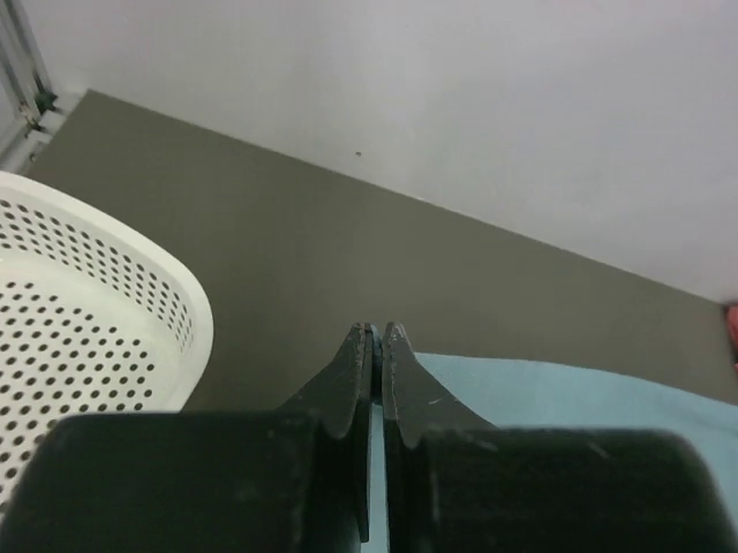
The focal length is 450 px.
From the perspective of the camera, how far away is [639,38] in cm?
35.5

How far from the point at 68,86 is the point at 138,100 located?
73 millimetres

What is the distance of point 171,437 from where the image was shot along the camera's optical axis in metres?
0.033

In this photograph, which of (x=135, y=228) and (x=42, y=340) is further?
(x=135, y=228)

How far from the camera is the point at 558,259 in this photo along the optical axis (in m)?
0.566

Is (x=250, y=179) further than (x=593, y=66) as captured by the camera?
Yes

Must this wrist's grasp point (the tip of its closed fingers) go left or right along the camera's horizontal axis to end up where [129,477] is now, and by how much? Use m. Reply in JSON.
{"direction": "left", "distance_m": 0.018}

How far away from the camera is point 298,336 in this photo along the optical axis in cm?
41.4

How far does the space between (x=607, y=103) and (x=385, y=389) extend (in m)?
0.420

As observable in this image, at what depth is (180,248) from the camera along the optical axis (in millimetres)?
418

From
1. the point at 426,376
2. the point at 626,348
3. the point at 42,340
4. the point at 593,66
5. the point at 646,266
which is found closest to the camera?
the point at 426,376

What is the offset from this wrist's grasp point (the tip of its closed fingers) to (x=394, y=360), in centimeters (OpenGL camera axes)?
(0.4, -0.1, 4.1)

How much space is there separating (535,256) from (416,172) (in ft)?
0.601

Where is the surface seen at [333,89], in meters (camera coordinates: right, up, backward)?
(-0.040, 0.183, -0.437)

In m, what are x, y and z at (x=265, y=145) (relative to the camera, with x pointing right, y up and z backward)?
(-0.124, 0.150, -0.511)

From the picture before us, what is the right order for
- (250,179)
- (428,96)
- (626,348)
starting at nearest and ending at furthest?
(428,96), (250,179), (626,348)

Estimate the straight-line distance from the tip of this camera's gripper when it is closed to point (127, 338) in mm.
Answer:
289

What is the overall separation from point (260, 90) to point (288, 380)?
0.287 meters

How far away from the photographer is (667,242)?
553 millimetres

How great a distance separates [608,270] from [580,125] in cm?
23.4

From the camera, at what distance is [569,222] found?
0.549 meters

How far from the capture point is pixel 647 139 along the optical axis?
434mm

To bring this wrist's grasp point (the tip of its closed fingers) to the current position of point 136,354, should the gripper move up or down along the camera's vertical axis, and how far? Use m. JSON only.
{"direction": "down", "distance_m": 0.042}

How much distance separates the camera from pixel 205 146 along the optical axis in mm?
481

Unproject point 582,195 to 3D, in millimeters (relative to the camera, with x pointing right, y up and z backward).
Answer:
(236, 93, -508)

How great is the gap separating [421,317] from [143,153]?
0.329 metres
